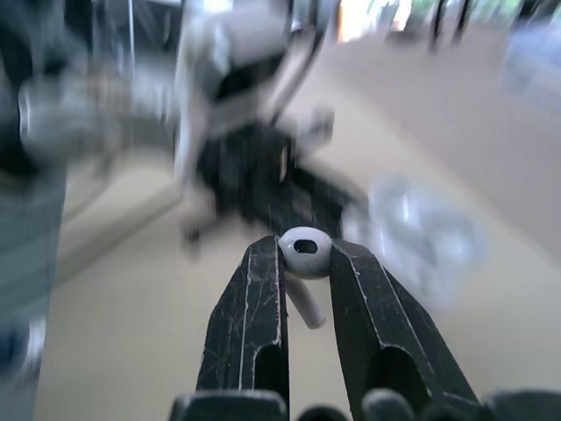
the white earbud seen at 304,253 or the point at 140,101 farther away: point at 140,101
